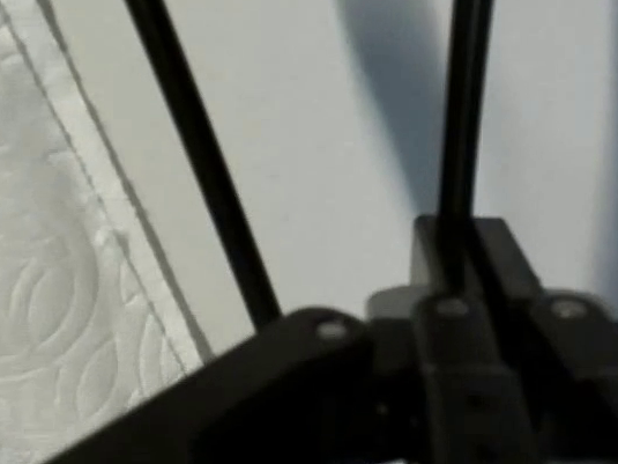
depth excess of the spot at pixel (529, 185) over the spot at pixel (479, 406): 15 cm
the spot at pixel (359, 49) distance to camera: 23 cm
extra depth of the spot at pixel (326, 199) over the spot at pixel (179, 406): 14 cm
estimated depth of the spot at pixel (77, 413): 25 cm
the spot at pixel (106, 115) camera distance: 22 cm
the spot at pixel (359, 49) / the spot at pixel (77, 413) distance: 13 cm
